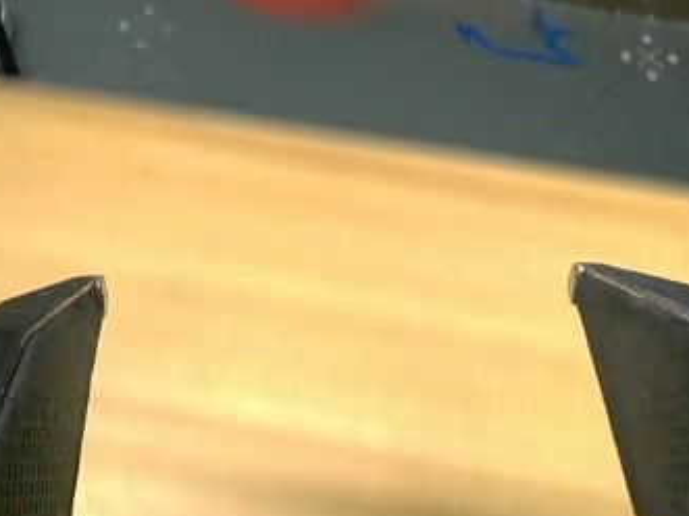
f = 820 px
Could you estimate how far the spot at <304, 373> is from the camera? Reply in plain English.
About 25.3 cm.
Kindly provide the distance between the spot at <44, 467> and the spot at <525, 38>. Reply in plain English.
Somewhere around 107.3 cm.
depth from camera for the spot at <207, 396>
Reply in plain English.
24.7 cm, roughly.
If you measured straight from the spot at <652, 5> to the spot at <304, 373> with a ruler, what would you get? Reply in plain English.
98.8 cm or so.
How far does the camera sit from the spot at <259, 406>? Reply in plain English.
The spot at <259, 406> sits about 24.6 cm away.
If you stretched a string from the spot at <259, 406> straight to the spot at <207, 396>, how long would it be? Reply in plain English.
I'd say 1.6 cm.
Give me the depth of the spot at <525, 38>. Reply in plain English.
It's 107.0 cm away.
Taking the spot at <44, 467> as the closer one, how much farther is the spot at <652, 5>? Reply in plain English.
Estimated 99.8 cm.
